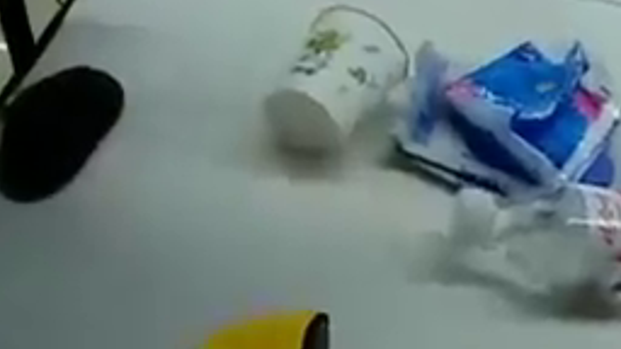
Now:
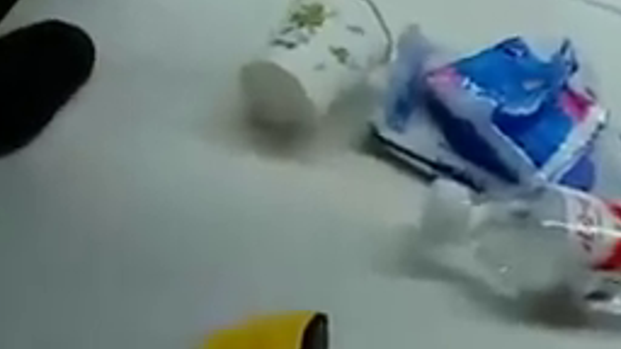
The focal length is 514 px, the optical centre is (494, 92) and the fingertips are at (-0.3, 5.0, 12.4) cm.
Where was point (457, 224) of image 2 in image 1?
[482, 229]
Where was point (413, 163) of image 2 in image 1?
[439, 174]
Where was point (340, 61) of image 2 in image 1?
[360, 82]
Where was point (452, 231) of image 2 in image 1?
[478, 236]
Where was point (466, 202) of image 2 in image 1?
[492, 207]
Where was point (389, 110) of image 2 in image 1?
[411, 124]
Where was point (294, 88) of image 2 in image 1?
[320, 114]
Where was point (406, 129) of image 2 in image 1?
[429, 142]
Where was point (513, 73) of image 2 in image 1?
[526, 78]
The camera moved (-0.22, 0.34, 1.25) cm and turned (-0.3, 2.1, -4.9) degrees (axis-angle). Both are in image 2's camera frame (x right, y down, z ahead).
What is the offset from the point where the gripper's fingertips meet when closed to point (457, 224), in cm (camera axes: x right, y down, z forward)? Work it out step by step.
Match in image 1: (482, 229)
Lens distortion: small
With the camera's turn undone = (482, 229) rotated by (0.3, -2.1, 4.9) degrees = (452, 224)
Disparity in x = 452 − 457 = -5 px, too small to triangulate
Depth by eye ≈ 25.2 cm
Right of the camera ≈ -1.9 cm
Down from the camera ≈ 6.6 cm
Offset = (right, down, depth) − fingertips = (-1.9, 6.6, 25.2) − (-0.3, 5.0, 12.4) = (-1.6, 1.6, 12.8) cm
Would closing now pinch that exact spot? no
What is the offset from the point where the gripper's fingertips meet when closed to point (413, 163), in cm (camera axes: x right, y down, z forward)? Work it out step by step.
Match in image 1: (439, 174)
Lens distortion: small
With the camera's turn undone = (439, 174) rotated by (0.3, -2.1, 4.9) degrees = (413, 166)
Disparity in y = 166 − 163 = 3 px, too small to triangulate
Depth by eye ≈ 29.9 cm
Right of the camera = (x − centre x) × depth / focal length = (413 − 494) × 29.9 / 514 = -4.7 cm
Down from the camera = (y − centre y) × depth / focal length = (163 − 92) × 29.9 / 514 = 4.1 cm
Offset = (right, down, depth) − fingertips = (-4.7, 4.1, 29.9) − (-0.3, 5.0, 12.4) = (-4.4, -0.9, 17.5) cm
Would closing now pinch that exact spot? no
